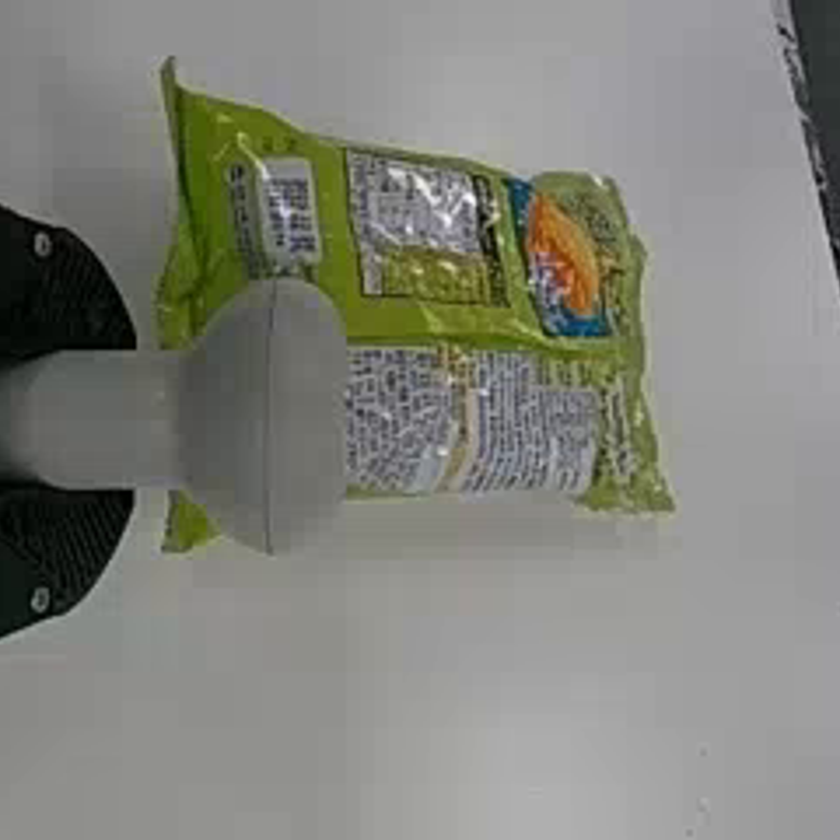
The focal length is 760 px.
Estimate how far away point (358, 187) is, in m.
0.272
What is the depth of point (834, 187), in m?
1.984
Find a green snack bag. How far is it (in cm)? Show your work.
Position in the image: (477, 264)
Edges: (404, 494), (424, 155)
Size in the image = sqrt((424 - 404)^2 + (494 - 155)^2) = 340 px
Actual size ≈ 13.0 cm
Depth = focal length * actual size / size in the image = 760 * 13.0 / 340 = 29.1 cm
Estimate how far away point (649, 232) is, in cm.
42.8
